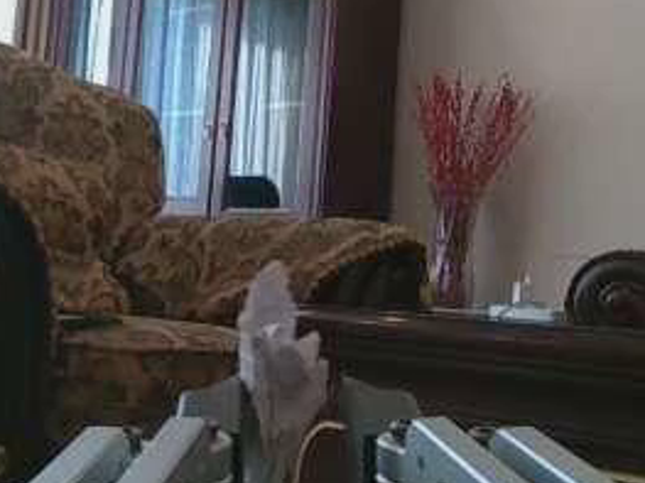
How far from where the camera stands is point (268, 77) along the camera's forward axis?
11.028 feet

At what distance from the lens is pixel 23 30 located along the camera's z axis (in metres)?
4.013

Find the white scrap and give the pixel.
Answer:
[280, 371]

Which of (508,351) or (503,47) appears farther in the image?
(503,47)

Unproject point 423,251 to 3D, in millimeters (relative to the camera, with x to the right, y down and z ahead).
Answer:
(185, 16, 1824)

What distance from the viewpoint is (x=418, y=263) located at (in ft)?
6.023

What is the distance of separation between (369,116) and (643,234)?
38.64 inches

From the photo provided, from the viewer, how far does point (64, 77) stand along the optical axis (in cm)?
200.3

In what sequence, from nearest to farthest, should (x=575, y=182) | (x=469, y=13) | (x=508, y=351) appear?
(x=508, y=351)
(x=575, y=182)
(x=469, y=13)

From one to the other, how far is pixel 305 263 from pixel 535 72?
5.742 ft

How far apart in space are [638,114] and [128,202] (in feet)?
5.496

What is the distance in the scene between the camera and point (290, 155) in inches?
128.60

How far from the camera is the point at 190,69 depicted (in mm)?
3597

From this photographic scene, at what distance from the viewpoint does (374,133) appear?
336.5 centimetres

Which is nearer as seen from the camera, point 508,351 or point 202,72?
point 508,351

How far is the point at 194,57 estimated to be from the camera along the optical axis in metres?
3.587

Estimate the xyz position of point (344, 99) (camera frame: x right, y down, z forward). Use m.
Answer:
(0.069, -0.479, 3.216)

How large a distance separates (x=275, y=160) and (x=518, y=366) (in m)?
2.578
